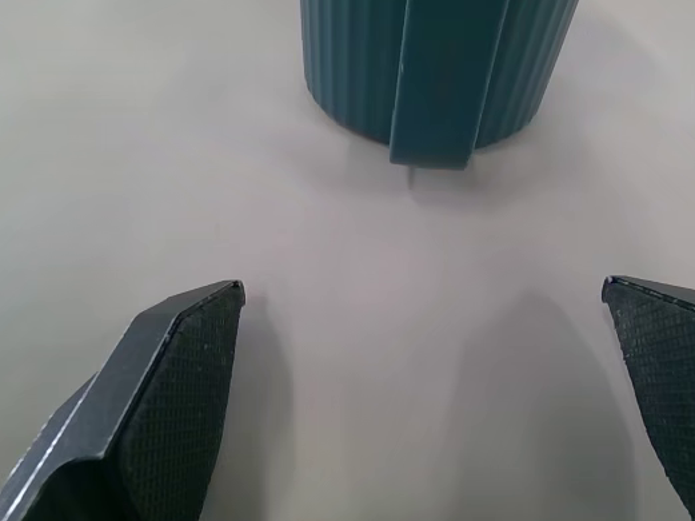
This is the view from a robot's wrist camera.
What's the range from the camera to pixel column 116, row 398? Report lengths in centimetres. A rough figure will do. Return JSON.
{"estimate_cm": 6}

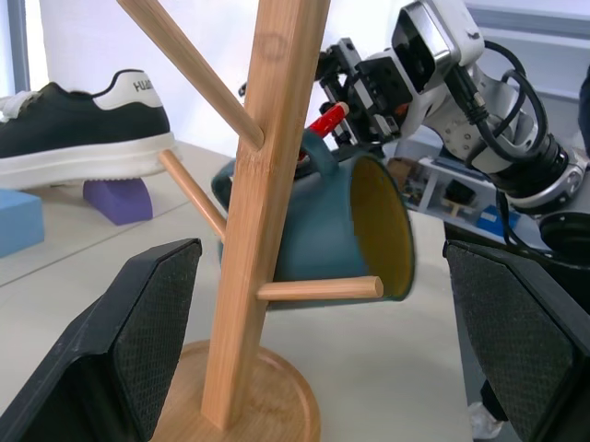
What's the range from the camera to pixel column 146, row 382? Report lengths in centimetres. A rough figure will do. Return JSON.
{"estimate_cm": 7}

